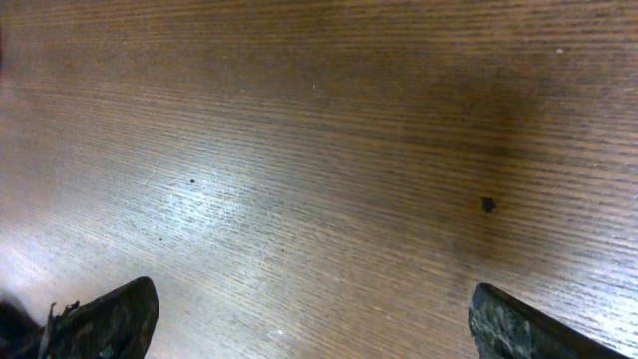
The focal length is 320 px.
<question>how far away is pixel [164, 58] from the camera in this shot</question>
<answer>16.8 cm.</answer>
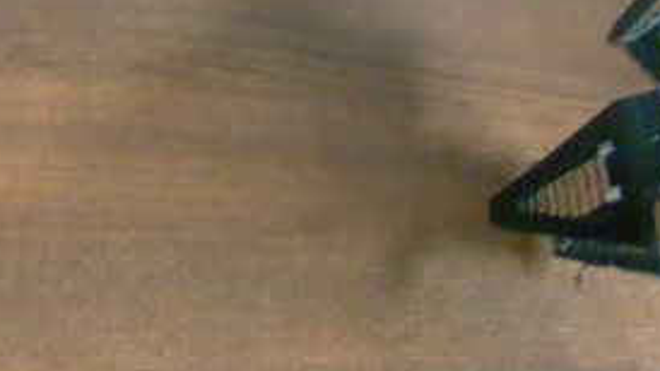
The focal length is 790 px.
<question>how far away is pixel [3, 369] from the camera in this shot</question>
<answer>31.9 cm.</answer>
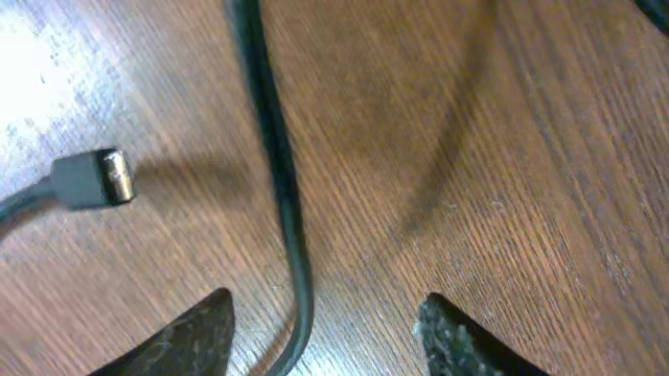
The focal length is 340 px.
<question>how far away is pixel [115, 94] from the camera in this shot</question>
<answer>10.6 cm.</answer>
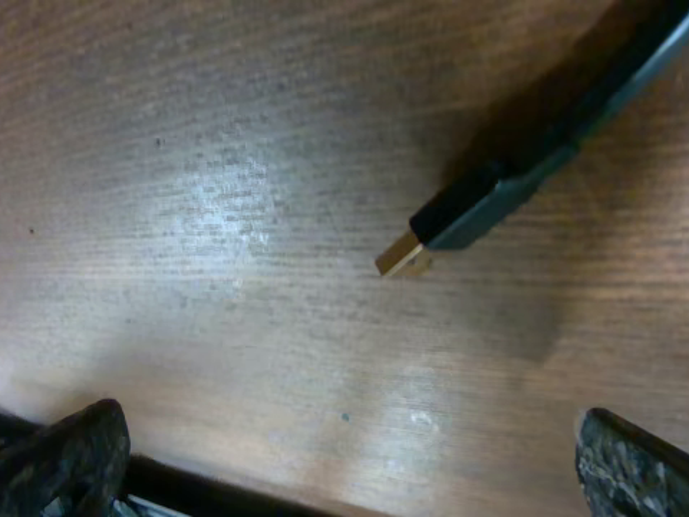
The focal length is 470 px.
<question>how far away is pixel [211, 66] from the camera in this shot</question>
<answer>10.0 cm.</answer>
